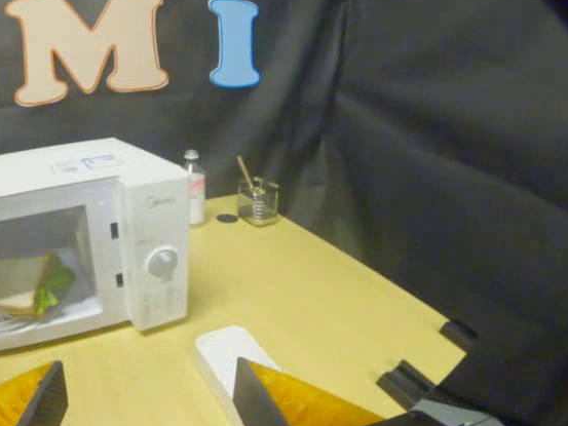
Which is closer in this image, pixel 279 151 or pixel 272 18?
pixel 272 18

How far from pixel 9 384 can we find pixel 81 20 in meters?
0.760

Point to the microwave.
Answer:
(21, 249)

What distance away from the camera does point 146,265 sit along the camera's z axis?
0.359m

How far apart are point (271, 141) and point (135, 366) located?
0.786m

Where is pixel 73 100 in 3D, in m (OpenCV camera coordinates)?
(-0.426, -0.295, 0.565)

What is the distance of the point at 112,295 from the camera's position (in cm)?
37.4

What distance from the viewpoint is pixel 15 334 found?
0.936 ft

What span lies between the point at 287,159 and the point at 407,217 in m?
0.441

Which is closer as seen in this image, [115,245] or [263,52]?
[115,245]

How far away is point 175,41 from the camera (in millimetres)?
657

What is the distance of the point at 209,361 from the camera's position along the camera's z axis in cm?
33.9

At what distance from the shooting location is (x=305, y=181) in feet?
3.724

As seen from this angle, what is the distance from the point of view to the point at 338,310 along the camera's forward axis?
543 mm

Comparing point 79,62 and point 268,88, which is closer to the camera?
point 79,62

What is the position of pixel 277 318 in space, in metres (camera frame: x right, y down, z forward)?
(-0.001, 0.186, 0.500)

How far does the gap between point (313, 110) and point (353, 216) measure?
0.416 metres

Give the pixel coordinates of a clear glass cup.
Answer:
(258, 202)

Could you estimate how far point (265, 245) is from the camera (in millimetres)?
718
